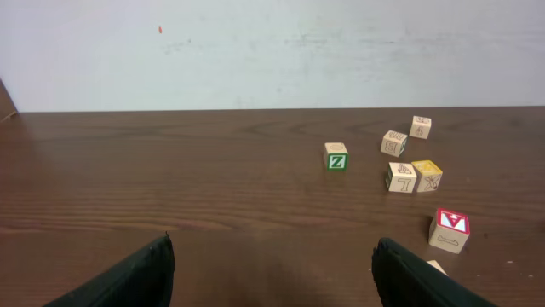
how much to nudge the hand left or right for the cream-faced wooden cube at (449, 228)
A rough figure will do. Looks like 18 centimetres to the right.
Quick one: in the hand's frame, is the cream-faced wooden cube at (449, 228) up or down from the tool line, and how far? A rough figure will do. You'd move 12 centimetres down.
